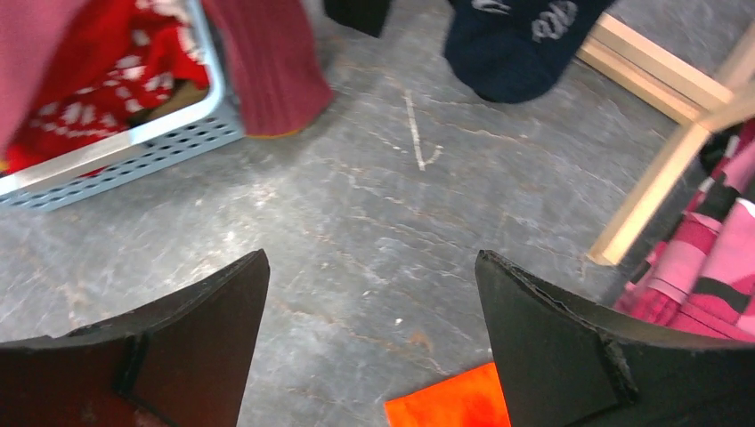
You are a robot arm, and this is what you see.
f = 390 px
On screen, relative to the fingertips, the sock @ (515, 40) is higher.
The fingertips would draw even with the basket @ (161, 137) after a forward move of 126 millimeters.
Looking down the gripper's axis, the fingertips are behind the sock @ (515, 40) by 140 millimeters.
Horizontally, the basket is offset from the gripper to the left.
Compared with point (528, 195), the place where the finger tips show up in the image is lower.
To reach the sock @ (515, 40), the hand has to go right.
